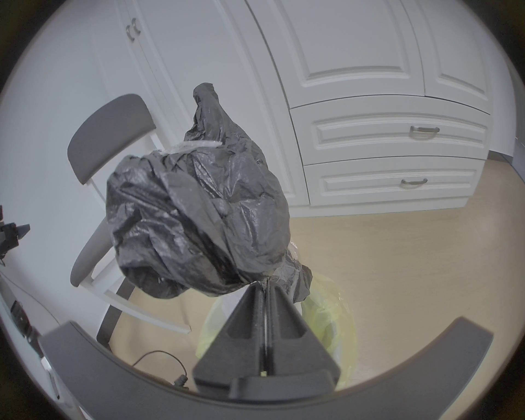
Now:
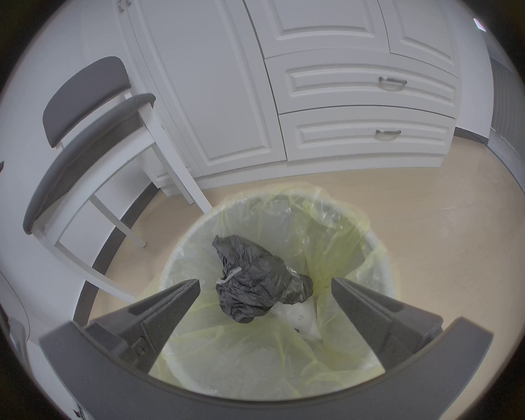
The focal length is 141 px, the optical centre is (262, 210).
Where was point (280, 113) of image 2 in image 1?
[305, 164]
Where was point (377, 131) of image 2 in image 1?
[403, 181]
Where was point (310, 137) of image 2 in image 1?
[334, 186]
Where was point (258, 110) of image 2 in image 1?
[283, 160]
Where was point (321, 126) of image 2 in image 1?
[346, 177]
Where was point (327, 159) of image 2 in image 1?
[349, 205]
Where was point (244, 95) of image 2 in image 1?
[269, 145]
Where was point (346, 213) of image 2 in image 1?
[338, 325]
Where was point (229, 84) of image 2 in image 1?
[253, 133]
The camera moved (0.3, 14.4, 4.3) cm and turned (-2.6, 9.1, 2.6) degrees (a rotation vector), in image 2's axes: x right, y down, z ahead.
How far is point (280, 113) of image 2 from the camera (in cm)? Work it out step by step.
Same point in image 1: (305, 164)
Lens distortion: too large to triangulate
Depth ≈ 41.4 cm
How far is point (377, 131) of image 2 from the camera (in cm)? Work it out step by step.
Same point in image 1: (403, 181)
Lens distortion: too large to triangulate
Depth ≈ 38.0 cm
